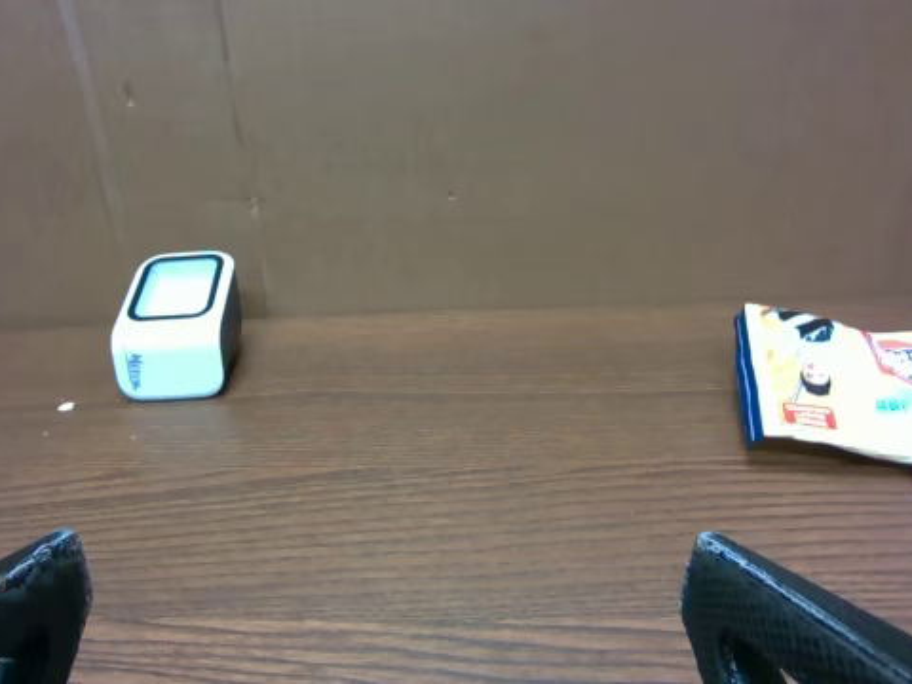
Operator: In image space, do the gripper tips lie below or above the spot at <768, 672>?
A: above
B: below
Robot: A
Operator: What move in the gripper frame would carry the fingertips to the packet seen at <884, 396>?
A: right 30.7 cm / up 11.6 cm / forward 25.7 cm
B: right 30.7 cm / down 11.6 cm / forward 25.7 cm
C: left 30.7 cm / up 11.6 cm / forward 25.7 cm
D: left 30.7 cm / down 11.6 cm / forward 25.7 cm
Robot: B
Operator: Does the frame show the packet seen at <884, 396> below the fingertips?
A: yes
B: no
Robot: B
